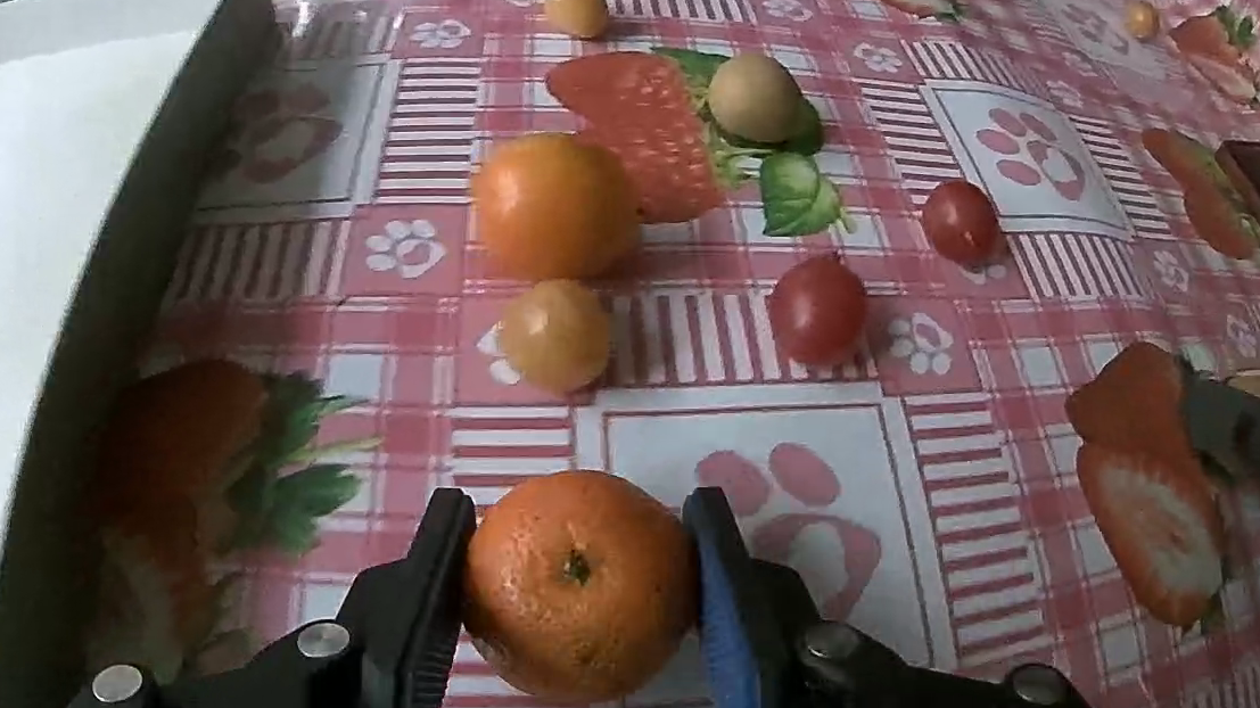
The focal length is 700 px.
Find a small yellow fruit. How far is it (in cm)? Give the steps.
Location: (556, 335)
Edge pixels: (527, 290), (591, 387)
Span in the image = sqrt((591 - 527)**2 + (387 - 290)**2) = 116 px
True span ~ 2.4 cm
Distance from the camera = focal length * true span / span in the image = 700 * 2.4 / 116 = 14.5 cm
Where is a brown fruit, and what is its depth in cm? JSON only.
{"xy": [755, 98], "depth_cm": 18.4}
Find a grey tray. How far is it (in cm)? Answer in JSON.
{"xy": [3, 278], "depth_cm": 15.6}
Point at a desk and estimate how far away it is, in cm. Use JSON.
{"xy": [1005, 141], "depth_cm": 21.2}
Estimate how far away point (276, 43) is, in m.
0.22
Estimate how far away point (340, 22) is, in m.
0.23
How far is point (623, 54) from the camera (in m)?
0.22
